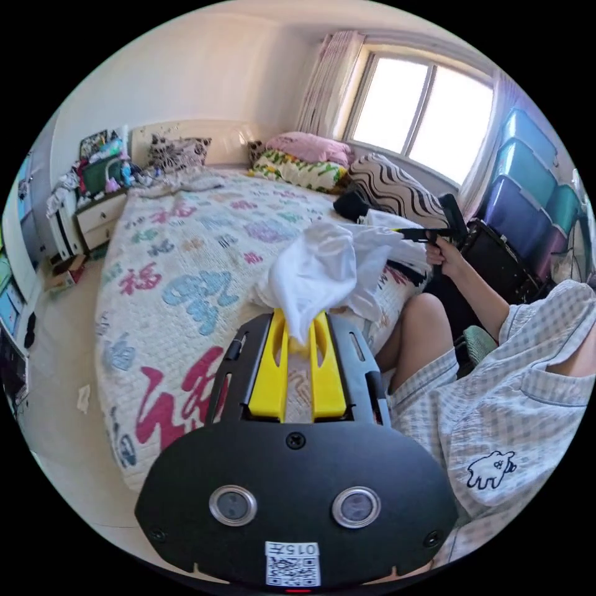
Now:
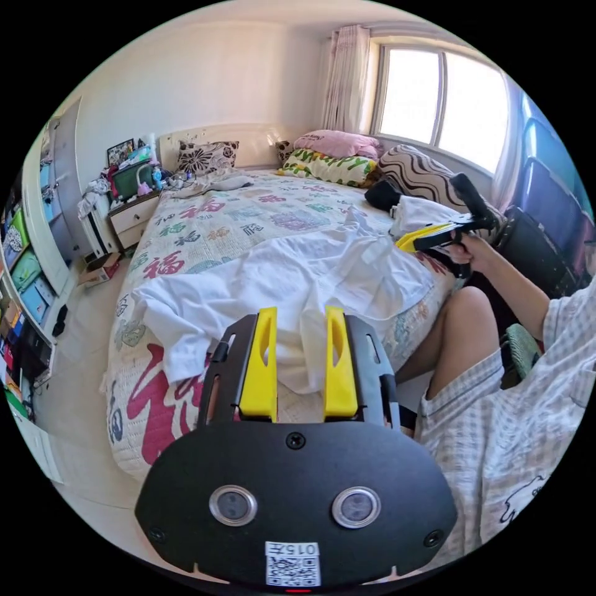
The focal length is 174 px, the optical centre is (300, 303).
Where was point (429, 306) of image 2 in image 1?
[390, 315]
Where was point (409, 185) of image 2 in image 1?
[376, 195]
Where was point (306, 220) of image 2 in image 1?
[278, 231]
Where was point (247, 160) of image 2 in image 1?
[217, 158]
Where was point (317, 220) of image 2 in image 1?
[288, 231]
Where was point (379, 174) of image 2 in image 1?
[348, 181]
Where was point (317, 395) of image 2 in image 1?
[301, 400]
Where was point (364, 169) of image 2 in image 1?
[334, 176]
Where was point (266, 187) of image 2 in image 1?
[237, 190]
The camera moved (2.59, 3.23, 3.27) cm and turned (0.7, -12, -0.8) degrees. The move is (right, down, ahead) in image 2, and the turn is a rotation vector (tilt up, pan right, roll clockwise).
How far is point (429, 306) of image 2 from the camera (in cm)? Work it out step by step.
In image 1: (390, 315)
Lens distortion: too large to triangulate
Depth by eye ≈ 32.2 cm
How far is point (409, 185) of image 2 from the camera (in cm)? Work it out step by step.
In image 1: (376, 195)
Lens distortion: too large to triangulate
Depth by eye ≈ 82.3 cm
